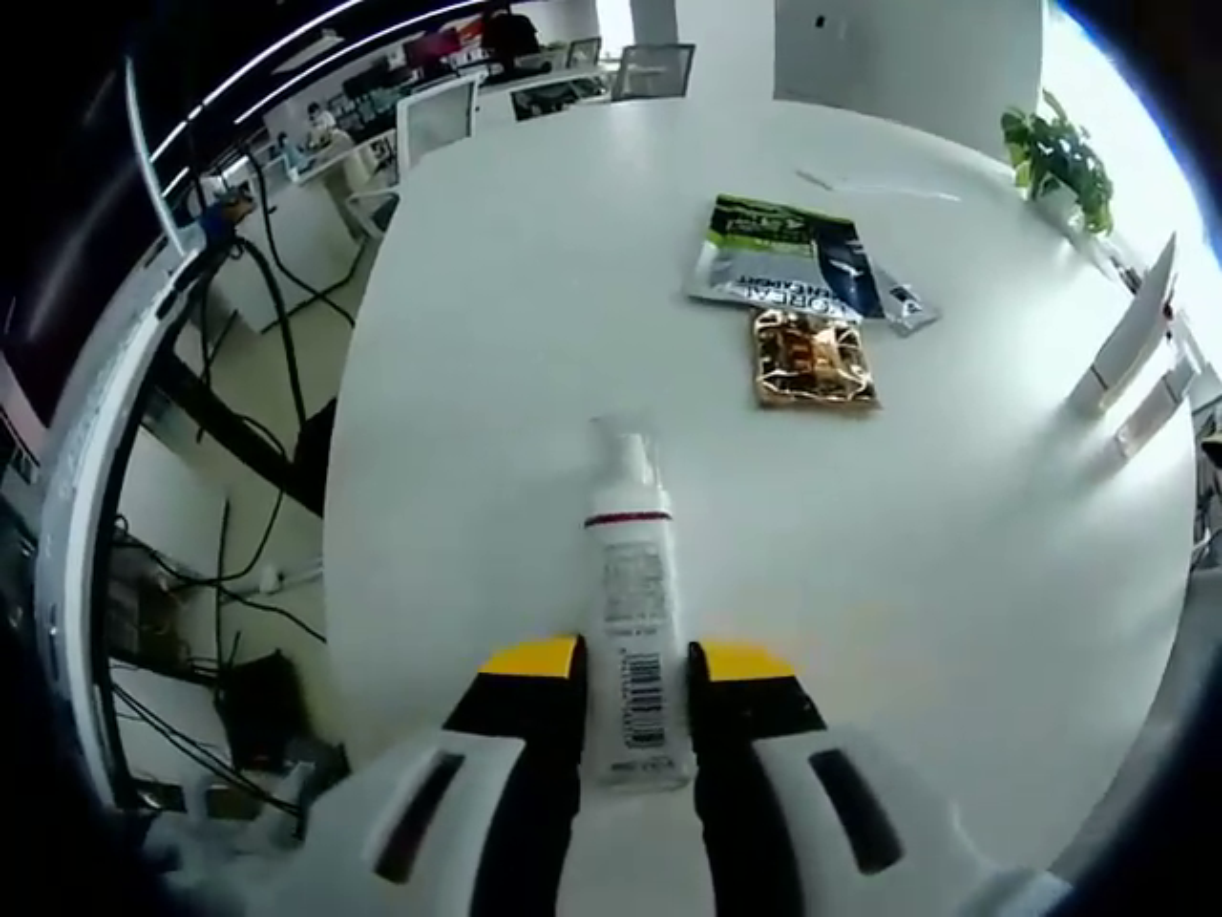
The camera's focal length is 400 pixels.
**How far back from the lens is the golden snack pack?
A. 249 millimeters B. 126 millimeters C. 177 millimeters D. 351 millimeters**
C.

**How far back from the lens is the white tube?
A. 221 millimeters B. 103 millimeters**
B.

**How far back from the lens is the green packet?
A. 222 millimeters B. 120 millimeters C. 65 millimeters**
A.

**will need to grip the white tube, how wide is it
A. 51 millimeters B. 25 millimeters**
B.

